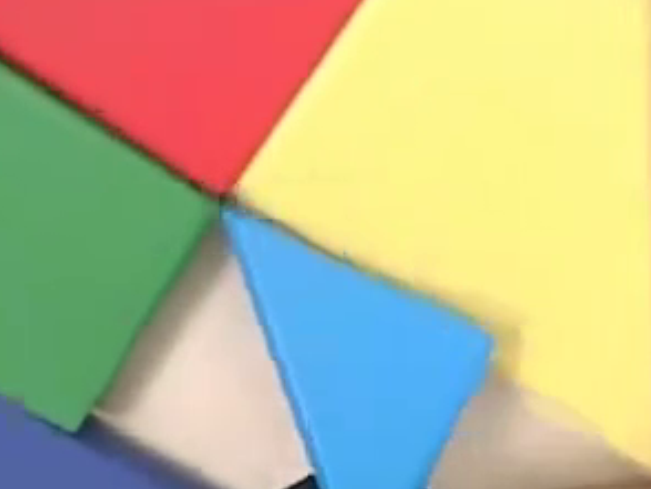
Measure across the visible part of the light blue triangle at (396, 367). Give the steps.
True size ≈ 2.6 cm
Opposite edges: (291, 406), (486, 335)
Size in the image = sqrt((486 - 291)^2 + (406 - 335)^2) = 208 px
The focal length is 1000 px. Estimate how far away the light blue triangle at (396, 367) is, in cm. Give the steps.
Distance from the camera = focal length * true size / size in the image = 1000 * 2.6 / 208 = 12.5 cm
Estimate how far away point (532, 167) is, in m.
0.134
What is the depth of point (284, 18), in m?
0.121
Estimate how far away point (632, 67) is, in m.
0.130
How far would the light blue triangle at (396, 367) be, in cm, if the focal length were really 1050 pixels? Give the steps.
Distance from the camera = focal length * true size / size in the image = 1050 * 2.6 / 208 = 13.1 cm
